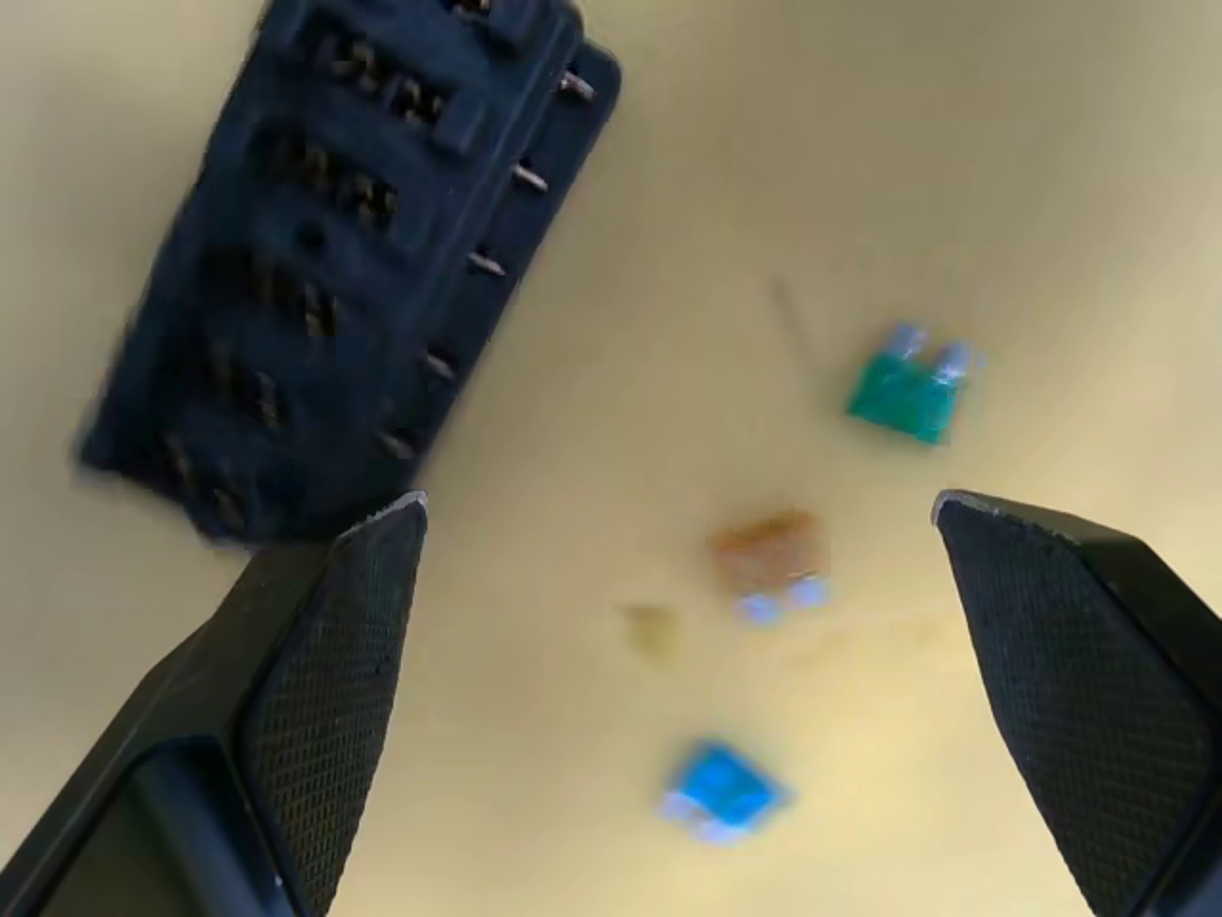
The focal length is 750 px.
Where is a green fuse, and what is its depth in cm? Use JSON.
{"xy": [911, 386], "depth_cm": 12.6}
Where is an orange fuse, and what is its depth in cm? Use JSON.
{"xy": [768, 554], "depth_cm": 13.0}
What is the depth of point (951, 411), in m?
0.127
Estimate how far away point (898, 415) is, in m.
0.126
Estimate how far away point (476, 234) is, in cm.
10.0
